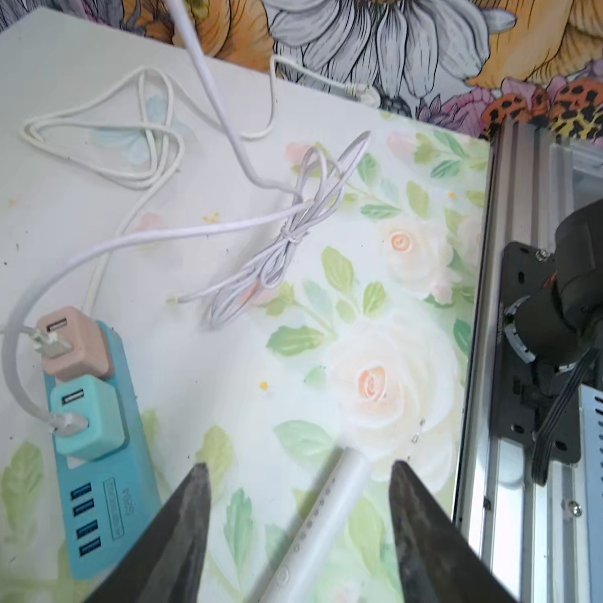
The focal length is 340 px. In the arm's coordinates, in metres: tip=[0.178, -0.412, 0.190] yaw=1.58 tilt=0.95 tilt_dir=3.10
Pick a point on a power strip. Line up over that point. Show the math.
Power strip: pixel (111, 503)
Where the gripper would land: (287, 480)
Offset right in the picture ≈ -0.116 m
Offset up in the picture ≈ -0.012 m
Picture right, in the arm's axes = (cos(yaw), sin(yaw)) = (cos(1.58), sin(1.58)) = (-0.009, 1.000)
Picture up, in the arm's axes = (-sin(yaw), cos(yaw)) = (-1.000, -0.009)
Move = offset right * picture right + offset up * picture up = -0.116 * (-0.009, 1.000) + (-0.012) * (-1.000, -0.009) = (0.013, -0.116) m
Target = tip + move = (0.178, -0.412) + (0.013, -0.116) = (0.191, -0.528) m
Length of the move = sqrt(0.013^2 + (-0.116)^2) = 0.117 m
Lined up to begin with (within 0.02 m)? 0.117 >= 0.02, so no
